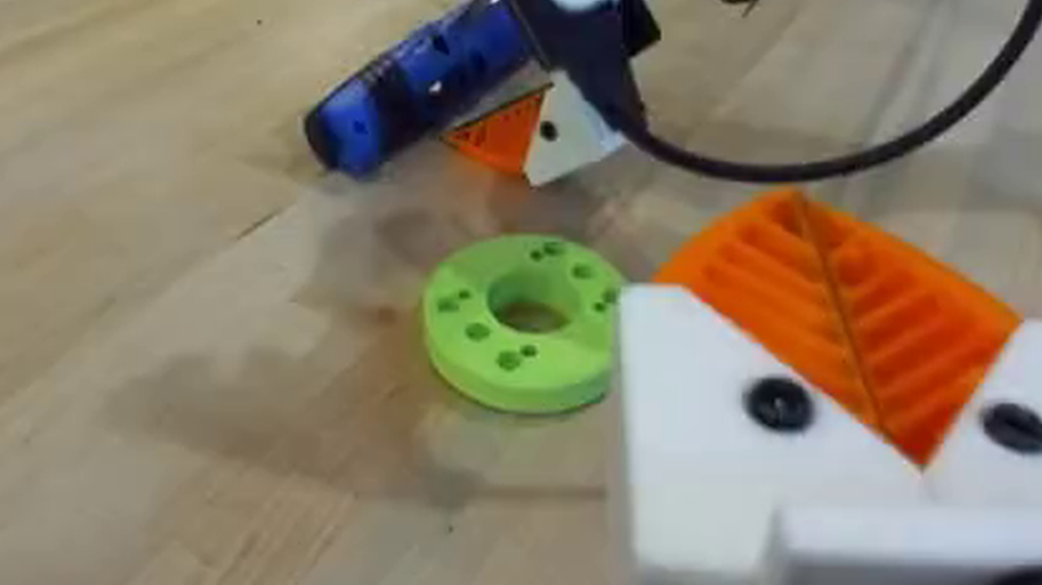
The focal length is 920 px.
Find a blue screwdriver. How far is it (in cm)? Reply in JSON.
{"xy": [415, 84], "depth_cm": 47.7}
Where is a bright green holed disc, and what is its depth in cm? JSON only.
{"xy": [526, 318], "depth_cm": 39.1}
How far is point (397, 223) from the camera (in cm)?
43.9
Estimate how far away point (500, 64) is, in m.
0.534
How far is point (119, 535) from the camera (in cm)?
29.8
